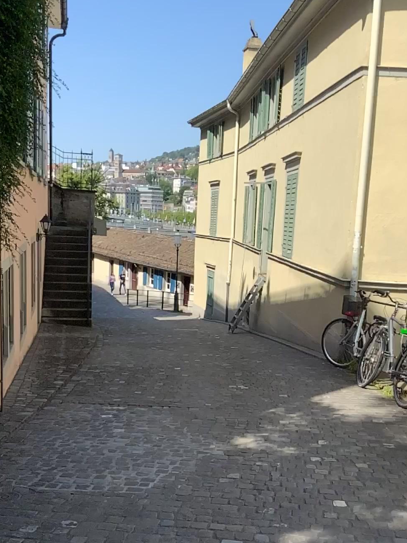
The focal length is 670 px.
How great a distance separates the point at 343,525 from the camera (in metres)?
3.59

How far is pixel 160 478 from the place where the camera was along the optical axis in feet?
14.3

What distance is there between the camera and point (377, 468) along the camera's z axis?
463 cm

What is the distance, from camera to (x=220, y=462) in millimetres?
4737

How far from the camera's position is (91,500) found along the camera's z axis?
390 centimetres
